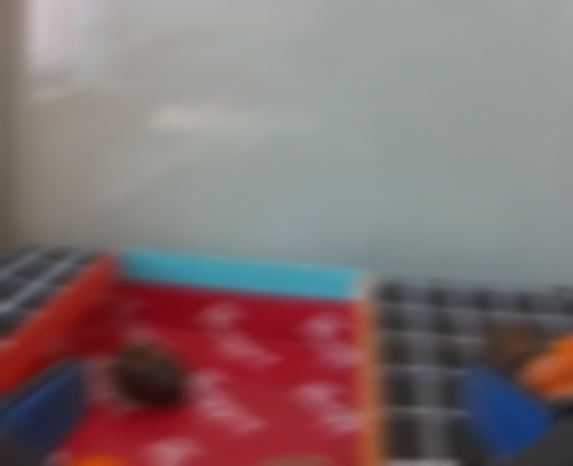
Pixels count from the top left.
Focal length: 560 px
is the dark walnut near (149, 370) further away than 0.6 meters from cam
no

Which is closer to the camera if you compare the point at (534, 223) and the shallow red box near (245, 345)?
The shallow red box near (245, 345) is nearer the lens.

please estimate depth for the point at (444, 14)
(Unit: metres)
The point at (444, 14) sits about 0.465 meters away.

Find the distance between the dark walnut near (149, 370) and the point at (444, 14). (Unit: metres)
Estimated: 0.388 meters.

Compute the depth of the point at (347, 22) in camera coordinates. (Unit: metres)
About 0.480 meters from the camera.

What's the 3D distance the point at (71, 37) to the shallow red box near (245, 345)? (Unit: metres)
I'd say 0.363 meters.

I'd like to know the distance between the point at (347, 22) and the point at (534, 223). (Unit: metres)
About 0.259 meters.

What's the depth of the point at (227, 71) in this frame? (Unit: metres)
It's roughly 0.506 meters from the lens.

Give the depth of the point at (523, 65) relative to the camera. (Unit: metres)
It's about 0.467 meters away.

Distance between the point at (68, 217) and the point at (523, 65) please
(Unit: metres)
I get 0.481 meters.

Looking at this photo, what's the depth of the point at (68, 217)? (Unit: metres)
0.570 meters from the camera.

